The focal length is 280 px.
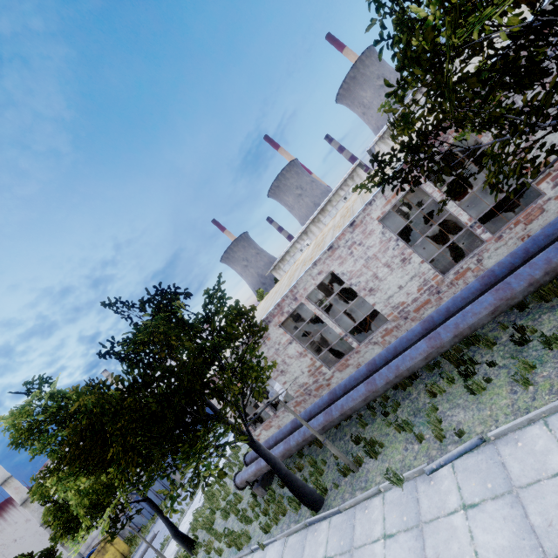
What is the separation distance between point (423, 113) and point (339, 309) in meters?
20.1

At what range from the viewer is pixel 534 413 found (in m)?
5.29

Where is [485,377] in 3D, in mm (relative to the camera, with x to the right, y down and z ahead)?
(5153, 2473, 6973)

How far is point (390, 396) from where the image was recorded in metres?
9.69

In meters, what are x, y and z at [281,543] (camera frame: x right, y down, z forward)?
(0.07, 8.27, 8.72)

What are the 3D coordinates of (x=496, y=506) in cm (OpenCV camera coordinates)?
(377, 395, 484)

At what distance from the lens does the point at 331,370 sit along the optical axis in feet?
42.0

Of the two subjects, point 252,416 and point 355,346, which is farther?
point 252,416

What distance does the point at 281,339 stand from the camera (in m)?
13.1

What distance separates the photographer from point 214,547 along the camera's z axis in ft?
37.3

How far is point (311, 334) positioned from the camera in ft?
52.5

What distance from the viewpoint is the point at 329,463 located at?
979 centimetres

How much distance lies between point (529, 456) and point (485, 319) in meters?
3.03

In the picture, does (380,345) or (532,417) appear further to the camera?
(380,345)

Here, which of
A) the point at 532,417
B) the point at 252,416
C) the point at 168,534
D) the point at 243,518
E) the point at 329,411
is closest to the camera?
the point at 532,417

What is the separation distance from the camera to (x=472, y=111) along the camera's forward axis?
16.0ft

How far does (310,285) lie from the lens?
11.8 metres

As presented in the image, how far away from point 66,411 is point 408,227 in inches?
958

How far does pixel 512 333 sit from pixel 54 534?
17235mm

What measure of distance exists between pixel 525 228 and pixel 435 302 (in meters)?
3.53

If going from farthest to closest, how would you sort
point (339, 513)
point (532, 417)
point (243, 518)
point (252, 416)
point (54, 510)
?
1. point (54, 510)
2. point (252, 416)
3. point (243, 518)
4. point (339, 513)
5. point (532, 417)

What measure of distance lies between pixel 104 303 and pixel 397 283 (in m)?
9.69

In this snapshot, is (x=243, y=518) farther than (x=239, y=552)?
Yes
